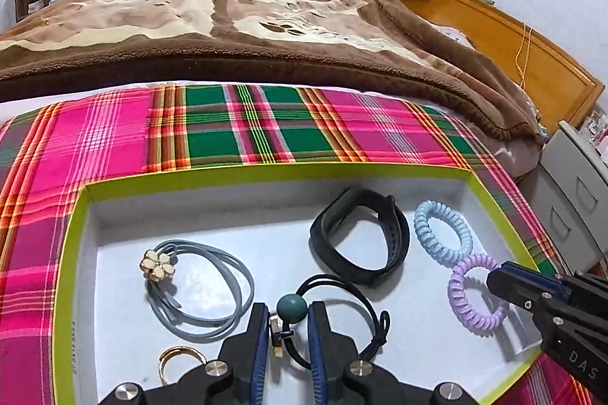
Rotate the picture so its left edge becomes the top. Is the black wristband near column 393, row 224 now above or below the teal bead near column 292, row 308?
Below
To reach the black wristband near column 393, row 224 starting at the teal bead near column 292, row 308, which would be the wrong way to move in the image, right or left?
Left
